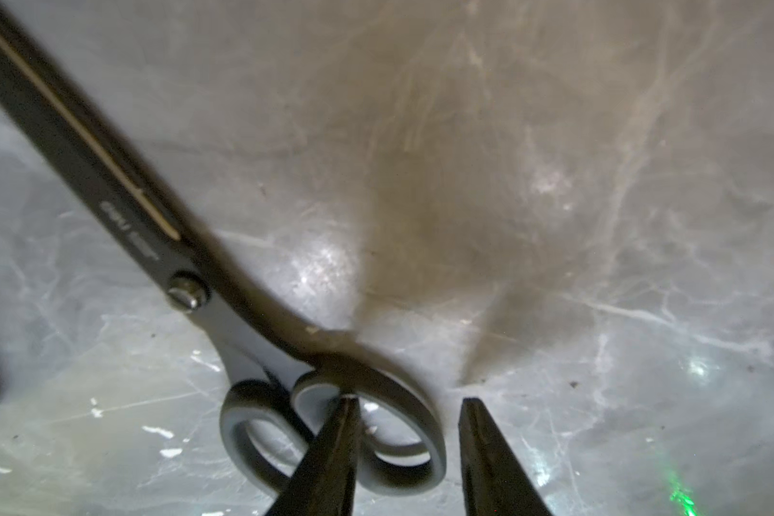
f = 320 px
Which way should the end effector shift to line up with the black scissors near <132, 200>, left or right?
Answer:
left
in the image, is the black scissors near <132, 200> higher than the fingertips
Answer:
yes
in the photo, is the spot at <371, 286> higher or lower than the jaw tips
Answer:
higher
